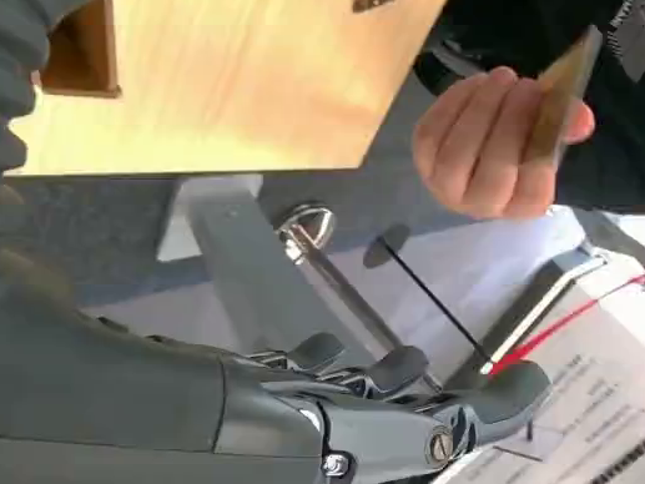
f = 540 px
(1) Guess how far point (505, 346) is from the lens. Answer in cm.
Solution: approximately 527.5 centimeters
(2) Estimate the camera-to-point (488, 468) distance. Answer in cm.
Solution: approximately 536.8 centimeters
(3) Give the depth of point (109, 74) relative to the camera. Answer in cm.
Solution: approximately 28.3 centimeters
